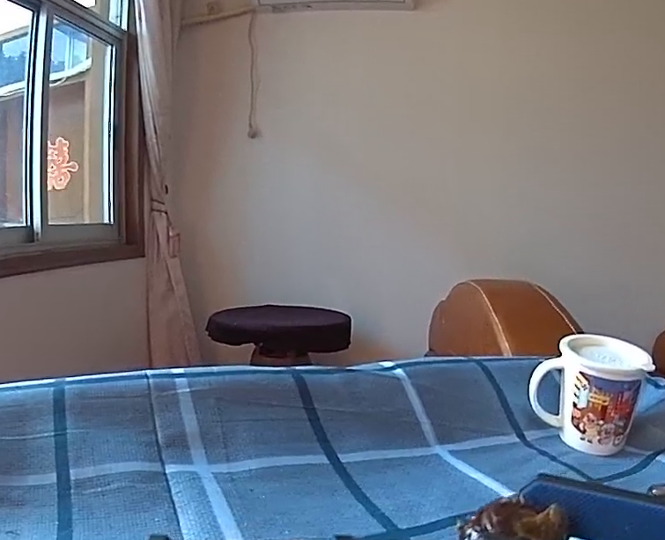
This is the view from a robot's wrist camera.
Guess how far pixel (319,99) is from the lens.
Estimated at 2591 millimeters.

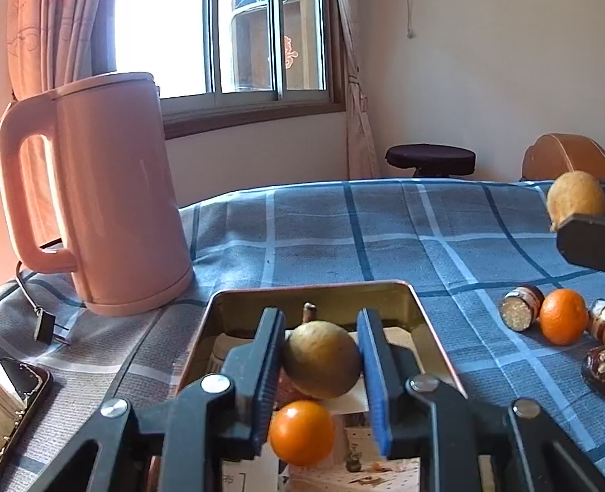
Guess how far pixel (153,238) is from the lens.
Estimated at 317 millimeters.

